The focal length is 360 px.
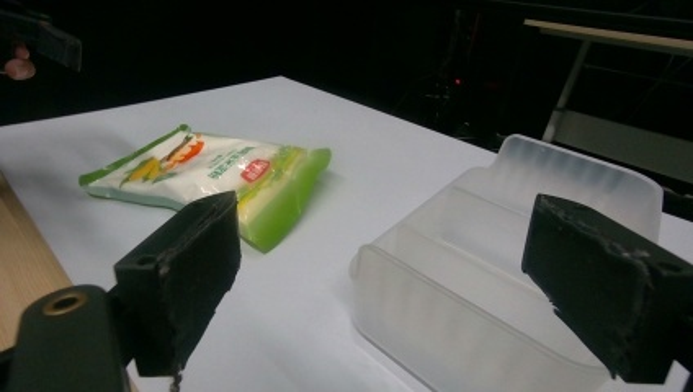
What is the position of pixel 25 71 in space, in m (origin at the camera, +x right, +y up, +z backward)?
(-0.280, 0.109, -0.309)

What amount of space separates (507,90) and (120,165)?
1883 millimetres

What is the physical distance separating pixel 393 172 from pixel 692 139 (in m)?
1.56

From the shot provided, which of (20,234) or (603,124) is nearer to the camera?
(20,234)

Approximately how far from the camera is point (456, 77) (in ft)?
6.63

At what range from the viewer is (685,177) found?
1361mm

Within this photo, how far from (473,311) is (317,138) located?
40.0cm

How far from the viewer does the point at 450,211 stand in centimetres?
32.0

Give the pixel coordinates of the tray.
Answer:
(492, 270)

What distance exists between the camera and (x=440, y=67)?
1803 millimetres

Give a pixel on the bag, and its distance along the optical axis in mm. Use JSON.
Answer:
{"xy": [213, 173], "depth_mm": 348}

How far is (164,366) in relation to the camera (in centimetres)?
7.0

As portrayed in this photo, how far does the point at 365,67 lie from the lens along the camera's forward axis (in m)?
1.79

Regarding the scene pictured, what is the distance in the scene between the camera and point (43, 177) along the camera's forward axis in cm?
38.6

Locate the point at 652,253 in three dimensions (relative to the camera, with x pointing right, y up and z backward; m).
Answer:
(0.055, -0.011, -0.064)

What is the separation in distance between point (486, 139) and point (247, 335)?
6.809 ft

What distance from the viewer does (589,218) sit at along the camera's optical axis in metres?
0.08

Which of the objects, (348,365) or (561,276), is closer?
(561,276)

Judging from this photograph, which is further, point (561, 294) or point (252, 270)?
point (252, 270)
